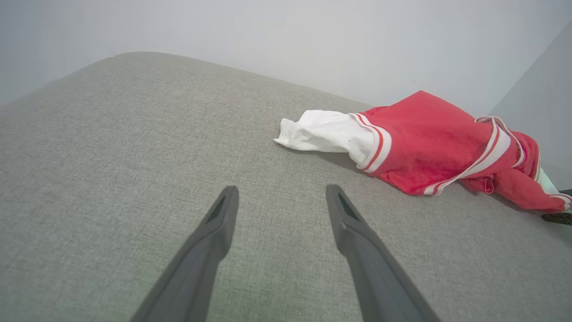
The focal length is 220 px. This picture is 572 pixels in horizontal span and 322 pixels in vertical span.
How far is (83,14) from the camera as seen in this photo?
1.781 ft

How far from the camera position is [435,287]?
0.18 m

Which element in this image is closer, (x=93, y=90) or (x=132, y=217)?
(x=132, y=217)

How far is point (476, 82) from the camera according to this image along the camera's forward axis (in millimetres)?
575

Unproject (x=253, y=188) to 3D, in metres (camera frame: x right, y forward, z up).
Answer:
(-0.029, 0.208, -0.033)

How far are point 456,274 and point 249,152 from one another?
0.23 meters

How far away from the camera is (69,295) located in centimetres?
13.5

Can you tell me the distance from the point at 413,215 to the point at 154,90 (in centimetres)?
35.7

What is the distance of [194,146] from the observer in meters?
0.23

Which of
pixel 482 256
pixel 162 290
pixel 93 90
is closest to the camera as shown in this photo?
pixel 162 290

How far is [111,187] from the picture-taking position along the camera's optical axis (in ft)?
0.61

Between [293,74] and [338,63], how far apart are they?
0.405 feet

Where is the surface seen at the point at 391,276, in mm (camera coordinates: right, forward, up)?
(30, 61, -34)

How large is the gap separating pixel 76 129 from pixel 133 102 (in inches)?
2.76

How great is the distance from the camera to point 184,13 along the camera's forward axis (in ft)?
1.75

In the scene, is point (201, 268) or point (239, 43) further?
point (239, 43)

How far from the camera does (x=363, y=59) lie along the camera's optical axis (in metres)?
0.57

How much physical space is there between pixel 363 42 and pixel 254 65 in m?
0.29

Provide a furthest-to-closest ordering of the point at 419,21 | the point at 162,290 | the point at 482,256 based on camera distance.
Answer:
the point at 419,21 → the point at 482,256 → the point at 162,290

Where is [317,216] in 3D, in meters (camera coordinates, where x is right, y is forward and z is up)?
(0.031, 0.200, -0.056)

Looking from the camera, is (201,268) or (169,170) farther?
(169,170)

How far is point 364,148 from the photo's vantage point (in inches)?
8.62
